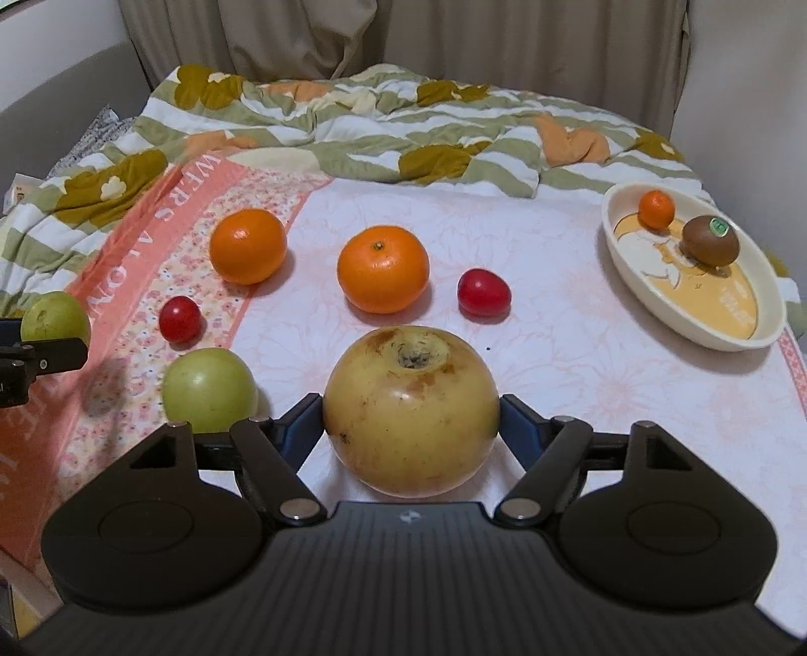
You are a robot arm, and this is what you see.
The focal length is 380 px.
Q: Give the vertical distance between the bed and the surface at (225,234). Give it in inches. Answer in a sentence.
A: Its height is 1.6 inches.
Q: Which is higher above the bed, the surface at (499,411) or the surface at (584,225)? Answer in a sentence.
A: The surface at (499,411) is higher.
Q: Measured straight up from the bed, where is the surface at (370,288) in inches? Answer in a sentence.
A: Its height is 1.1 inches.
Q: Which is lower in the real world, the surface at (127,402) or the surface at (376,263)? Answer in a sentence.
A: It's the surface at (127,402).
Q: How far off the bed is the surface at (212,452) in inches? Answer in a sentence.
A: Its height is 4.0 inches.
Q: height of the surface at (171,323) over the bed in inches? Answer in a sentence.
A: Its height is 0.7 inches.
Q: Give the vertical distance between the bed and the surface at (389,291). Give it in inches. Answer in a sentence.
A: Its height is 1.0 inches.
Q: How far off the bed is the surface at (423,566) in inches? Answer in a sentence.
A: Its height is 5.1 inches.
